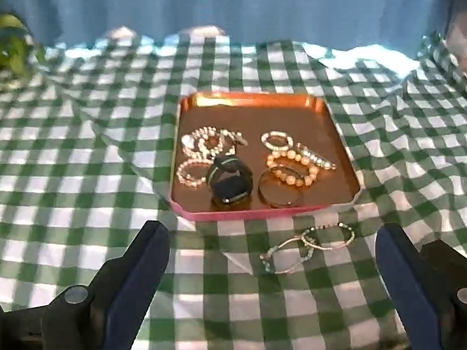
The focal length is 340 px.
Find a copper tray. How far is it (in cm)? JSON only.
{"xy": [298, 115], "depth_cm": 59.6}
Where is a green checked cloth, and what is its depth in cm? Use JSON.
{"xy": [30, 183], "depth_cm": 41.3}
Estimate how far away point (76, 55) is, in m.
0.692
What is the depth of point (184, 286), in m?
0.340
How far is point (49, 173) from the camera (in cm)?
43.2
